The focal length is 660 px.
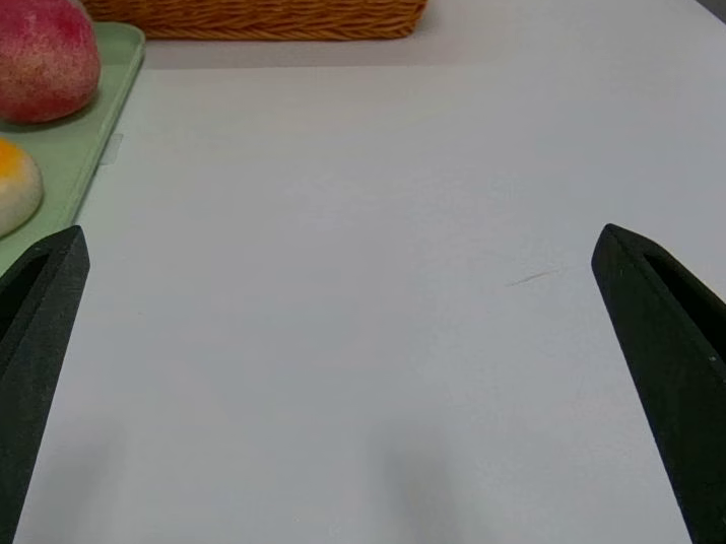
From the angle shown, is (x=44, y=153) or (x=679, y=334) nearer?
(x=679, y=334)

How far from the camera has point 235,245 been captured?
11.26 inches

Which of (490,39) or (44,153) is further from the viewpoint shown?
(490,39)

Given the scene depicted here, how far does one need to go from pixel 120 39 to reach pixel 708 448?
43.6cm

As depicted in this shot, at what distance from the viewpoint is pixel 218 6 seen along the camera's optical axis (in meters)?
0.424

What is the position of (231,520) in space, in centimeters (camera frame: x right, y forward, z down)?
(-4.0, 19.2, 7.4)

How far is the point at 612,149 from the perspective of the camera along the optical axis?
36.0 cm

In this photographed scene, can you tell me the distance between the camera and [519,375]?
0.792 ft

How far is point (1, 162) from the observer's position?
0.897ft

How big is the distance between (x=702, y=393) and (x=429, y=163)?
10.31 inches

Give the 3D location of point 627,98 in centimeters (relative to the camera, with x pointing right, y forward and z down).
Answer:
(15.2, 40.4, -10.1)

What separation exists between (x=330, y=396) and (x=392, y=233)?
0.311ft

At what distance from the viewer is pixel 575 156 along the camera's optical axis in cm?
35.3

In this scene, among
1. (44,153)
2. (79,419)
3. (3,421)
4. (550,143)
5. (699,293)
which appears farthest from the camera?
(550,143)

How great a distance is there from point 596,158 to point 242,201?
0.597 ft

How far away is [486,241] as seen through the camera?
0.976 feet

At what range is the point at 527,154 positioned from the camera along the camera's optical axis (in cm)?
35.3

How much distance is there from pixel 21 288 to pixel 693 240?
288 mm

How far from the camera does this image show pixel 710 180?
34.2 cm

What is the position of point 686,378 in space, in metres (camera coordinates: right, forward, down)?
(0.043, 0.094, 0.014)

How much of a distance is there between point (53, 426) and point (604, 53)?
404mm

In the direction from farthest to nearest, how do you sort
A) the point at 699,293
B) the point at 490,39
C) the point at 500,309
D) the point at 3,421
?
1. the point at 490,39
2. the point at 500,309
3. the point at 699,293
4. the point at 3,421
